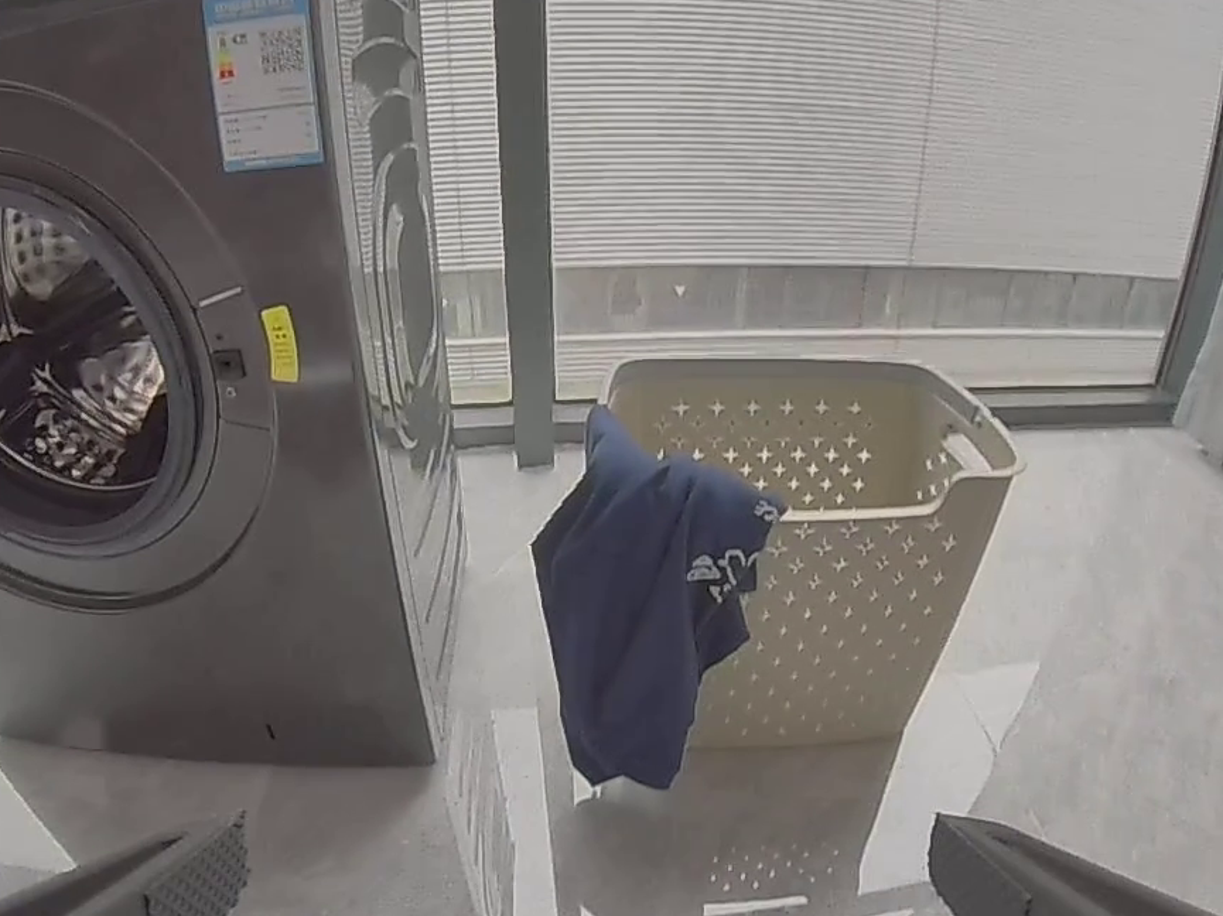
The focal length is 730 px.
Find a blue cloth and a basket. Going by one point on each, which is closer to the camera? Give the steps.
Blue cloth: at (646, 557), depth ≈ 56.2 cm
Basket: at (892, 474), depth ≈ 81.1 cm
Depths: 56.2 < 81.1
Closer to the camera: blue cloth
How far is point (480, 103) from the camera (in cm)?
105.6
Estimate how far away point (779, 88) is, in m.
1.125
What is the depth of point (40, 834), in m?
0.617
